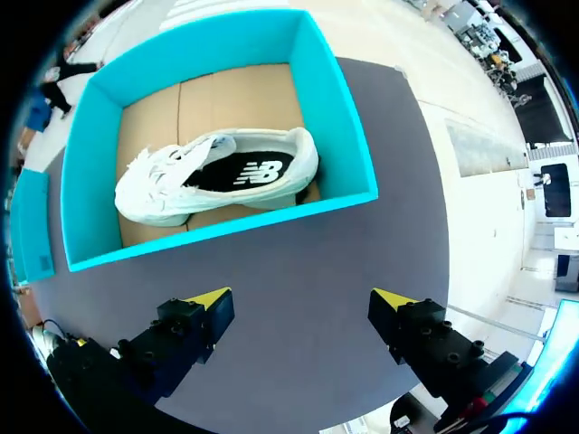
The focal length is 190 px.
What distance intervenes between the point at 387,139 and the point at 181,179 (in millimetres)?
351

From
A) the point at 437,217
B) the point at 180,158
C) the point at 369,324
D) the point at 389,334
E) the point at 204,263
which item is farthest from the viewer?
the point at 437,217

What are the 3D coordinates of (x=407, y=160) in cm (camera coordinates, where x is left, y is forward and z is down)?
(-21.5, 33.2, -12.7)

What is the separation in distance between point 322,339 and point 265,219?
274 millimetres

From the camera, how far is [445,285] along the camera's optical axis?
0.369 metres

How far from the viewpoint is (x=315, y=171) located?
0.184 metres

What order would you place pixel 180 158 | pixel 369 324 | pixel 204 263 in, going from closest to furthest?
pixel 180 158
pixel 204 263
pixel 369 324

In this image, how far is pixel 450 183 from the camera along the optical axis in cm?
132.9

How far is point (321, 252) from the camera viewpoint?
0.959 ft

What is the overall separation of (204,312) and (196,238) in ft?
0.239

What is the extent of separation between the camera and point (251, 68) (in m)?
0.256

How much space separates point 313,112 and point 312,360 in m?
0.422

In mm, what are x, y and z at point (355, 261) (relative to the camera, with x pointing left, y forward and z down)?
(-90, 305, 66)

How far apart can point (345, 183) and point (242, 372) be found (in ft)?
1.229

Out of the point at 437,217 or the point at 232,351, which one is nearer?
the point at 232,351

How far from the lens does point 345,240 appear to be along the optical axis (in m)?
0.300

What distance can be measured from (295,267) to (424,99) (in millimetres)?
2021

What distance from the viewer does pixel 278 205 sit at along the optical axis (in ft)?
0.804

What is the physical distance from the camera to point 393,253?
32.2 cm

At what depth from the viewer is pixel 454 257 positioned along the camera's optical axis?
1.353 m

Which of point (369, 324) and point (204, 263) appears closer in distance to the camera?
point (204, 263)

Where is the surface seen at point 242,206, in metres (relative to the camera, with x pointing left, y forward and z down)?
(0.086, 0.264, -0.023)

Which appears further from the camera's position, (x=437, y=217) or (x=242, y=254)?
(x=437, y=217)
